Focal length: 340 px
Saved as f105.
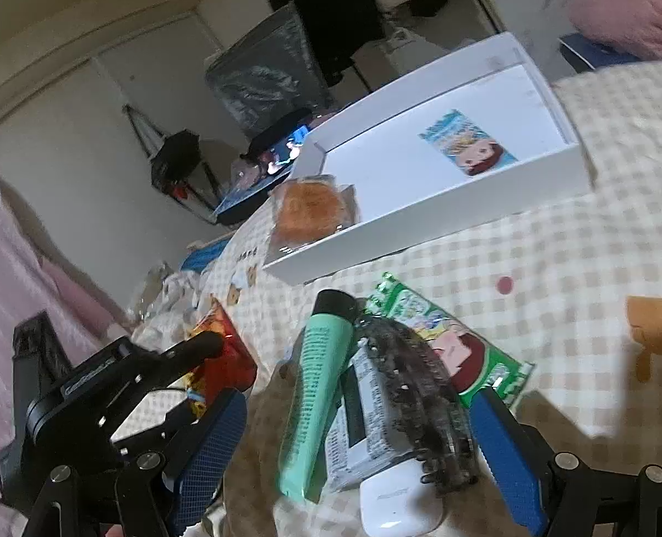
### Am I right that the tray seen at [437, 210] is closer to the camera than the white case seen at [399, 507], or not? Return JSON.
{"value": false}

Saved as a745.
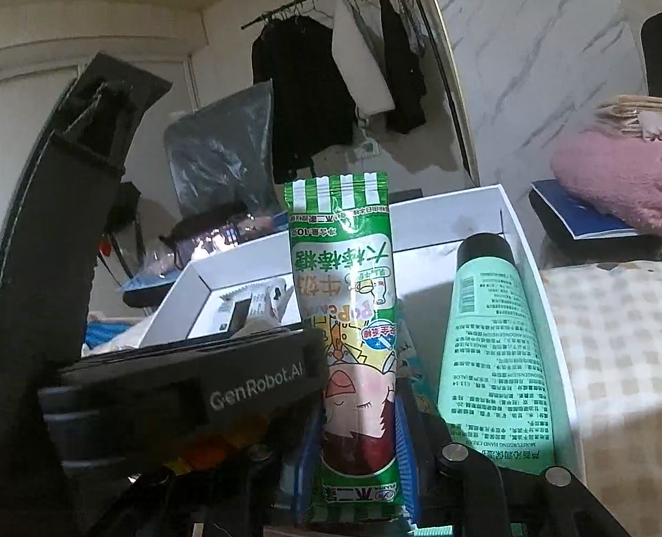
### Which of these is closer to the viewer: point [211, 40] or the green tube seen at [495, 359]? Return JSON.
{"value": "green tube seen at [495, 359]"}

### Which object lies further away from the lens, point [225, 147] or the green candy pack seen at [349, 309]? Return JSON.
{"value": "point [225, 147]"}

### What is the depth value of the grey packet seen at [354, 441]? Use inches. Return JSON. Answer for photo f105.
{"value_in": 6.3}

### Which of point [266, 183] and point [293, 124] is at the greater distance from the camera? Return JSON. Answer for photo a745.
{"value": "point [293, 124]"}

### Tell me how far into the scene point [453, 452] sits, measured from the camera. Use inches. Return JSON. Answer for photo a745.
{"value_in": 2.7}

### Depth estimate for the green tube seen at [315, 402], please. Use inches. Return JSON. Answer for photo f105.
{"value_in": 7.4}

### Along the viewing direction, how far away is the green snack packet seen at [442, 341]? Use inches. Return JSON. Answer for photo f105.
{"value_in": 6.9}

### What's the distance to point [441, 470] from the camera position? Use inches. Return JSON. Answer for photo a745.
{"value_in": 2.6}

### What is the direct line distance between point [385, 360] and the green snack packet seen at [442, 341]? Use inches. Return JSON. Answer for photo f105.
{"value_in": 1.3}

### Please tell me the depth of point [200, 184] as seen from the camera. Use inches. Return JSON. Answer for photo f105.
{"value_in": 62.6}

